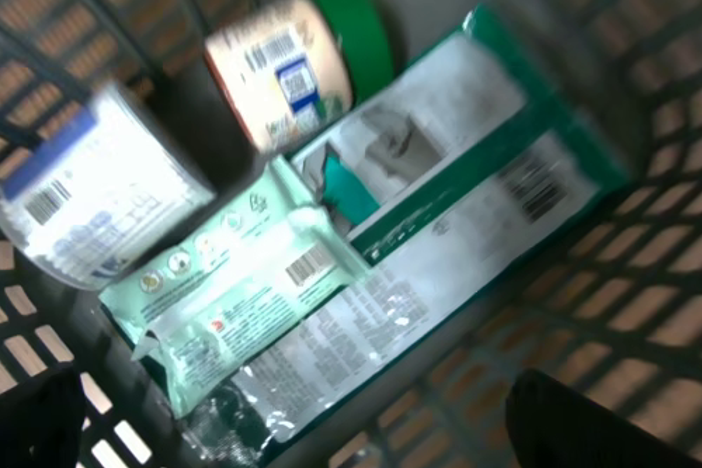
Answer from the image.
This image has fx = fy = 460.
width across the pale green packet near <277, 280> (cm) = 5.0
the pale green packet near <277, 280> max extent (cm) = 12.3
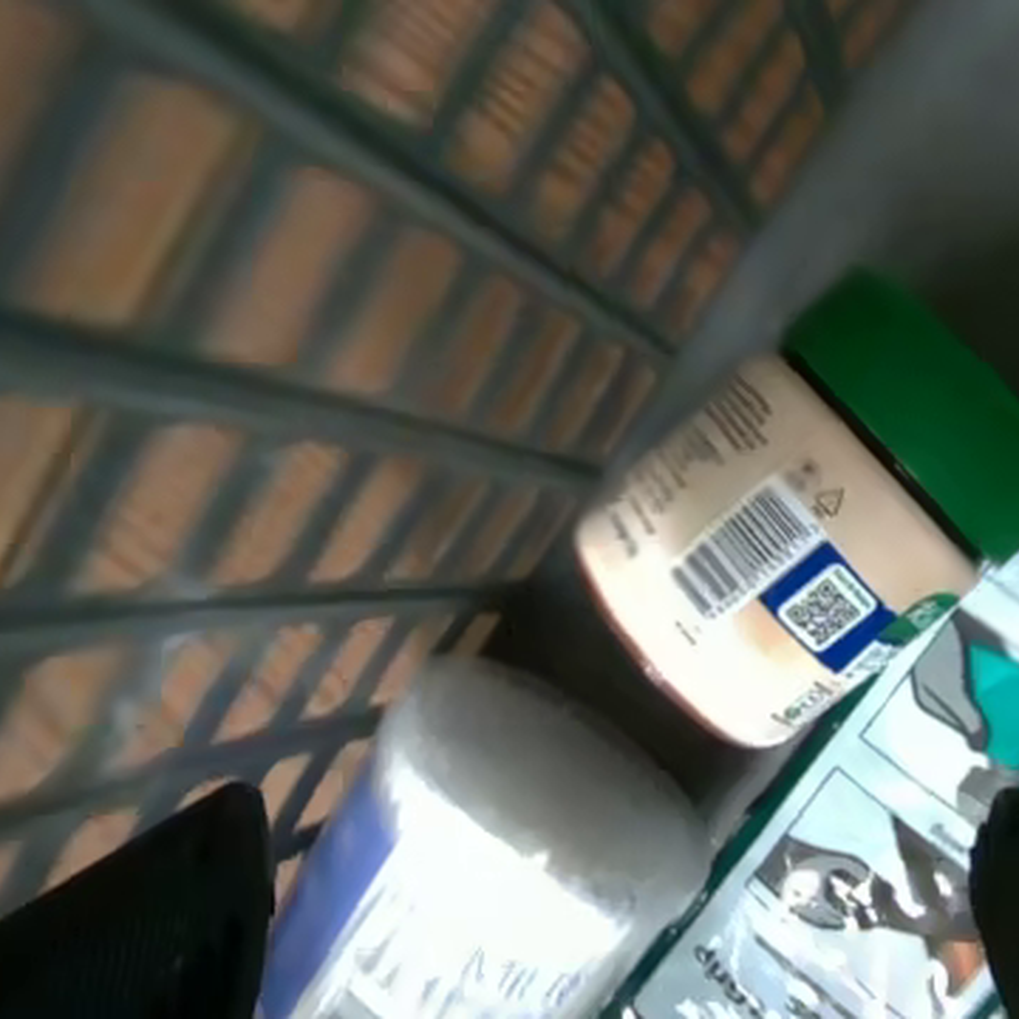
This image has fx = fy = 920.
width across the jar near <793, 536> (cm) = 5.8
the jar near <793, 536> max extent (cm) = 8.4
